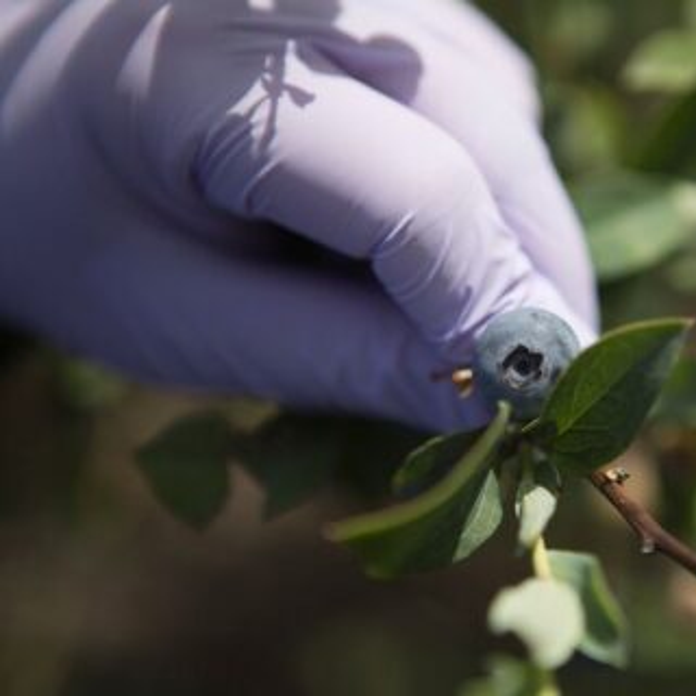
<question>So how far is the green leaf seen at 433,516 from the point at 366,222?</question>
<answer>It's about 0.049 meters.</answer>
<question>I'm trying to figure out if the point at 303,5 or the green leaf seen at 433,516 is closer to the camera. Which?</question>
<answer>The green leaf seen at 433,516 sits closer.</answer>
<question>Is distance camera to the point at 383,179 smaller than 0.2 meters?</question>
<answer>no</answer>
